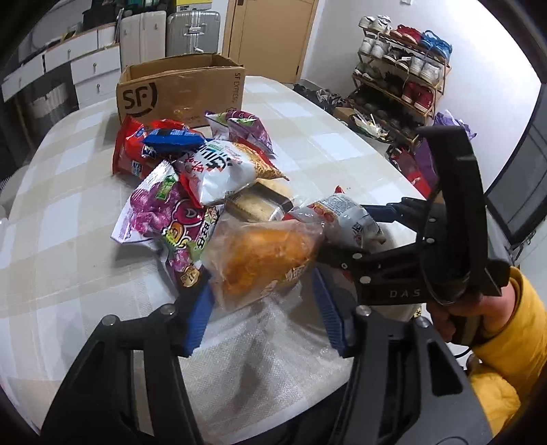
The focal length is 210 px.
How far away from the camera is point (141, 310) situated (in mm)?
143

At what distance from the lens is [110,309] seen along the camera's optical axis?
0.134 m

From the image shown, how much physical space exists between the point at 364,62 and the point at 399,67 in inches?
20.83

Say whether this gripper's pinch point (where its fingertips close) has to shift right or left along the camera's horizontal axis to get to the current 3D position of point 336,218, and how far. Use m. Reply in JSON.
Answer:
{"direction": "right", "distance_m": 0.054}

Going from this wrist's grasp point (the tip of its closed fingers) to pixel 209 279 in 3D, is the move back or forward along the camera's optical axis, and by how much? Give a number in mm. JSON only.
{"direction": "back", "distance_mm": 31}

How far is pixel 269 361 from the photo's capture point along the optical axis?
0.138m

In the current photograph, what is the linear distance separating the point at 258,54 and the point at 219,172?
2.480m

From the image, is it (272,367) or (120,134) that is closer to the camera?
(272,367)

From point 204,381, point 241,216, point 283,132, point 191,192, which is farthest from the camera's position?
point 283,132

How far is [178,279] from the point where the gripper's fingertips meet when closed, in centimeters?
7.6

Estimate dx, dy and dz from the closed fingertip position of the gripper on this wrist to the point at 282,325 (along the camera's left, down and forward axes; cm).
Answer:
(-1.3, 6.0, 3.1)

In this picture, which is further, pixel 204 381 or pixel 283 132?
pixel 283 132

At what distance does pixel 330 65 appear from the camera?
200.1 cm

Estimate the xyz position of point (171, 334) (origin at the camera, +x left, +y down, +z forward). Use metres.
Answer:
(0.035, 0.043, 0.062)

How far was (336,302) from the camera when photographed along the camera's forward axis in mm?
80

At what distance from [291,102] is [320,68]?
2363 millimetres

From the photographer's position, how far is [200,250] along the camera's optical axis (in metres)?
0.166

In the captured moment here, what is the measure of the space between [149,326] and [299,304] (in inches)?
5.58

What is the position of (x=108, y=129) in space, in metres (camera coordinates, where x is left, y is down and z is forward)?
(0.324, -0.172, 0.310)

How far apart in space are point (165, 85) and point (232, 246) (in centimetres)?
27.5

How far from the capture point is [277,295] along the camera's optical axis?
0.179 metres

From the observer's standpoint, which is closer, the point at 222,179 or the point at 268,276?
the point at 268,276

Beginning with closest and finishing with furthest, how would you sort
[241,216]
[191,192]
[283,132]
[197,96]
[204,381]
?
[204,381] → [191,192] → [241,216] → [197,96] → [283,132]

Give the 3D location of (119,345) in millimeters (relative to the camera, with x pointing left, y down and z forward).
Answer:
(55, 48, 51)

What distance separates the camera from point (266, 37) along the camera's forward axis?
1.739 metres

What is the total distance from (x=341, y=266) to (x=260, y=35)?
8.301ft

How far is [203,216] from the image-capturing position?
6.72 inches
